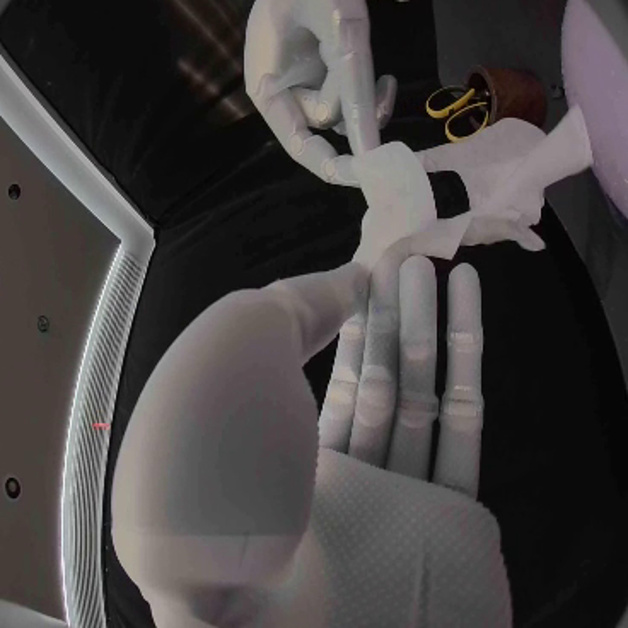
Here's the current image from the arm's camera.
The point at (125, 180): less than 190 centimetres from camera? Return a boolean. True
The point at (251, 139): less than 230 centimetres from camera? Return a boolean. True
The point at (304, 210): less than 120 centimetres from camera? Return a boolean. True
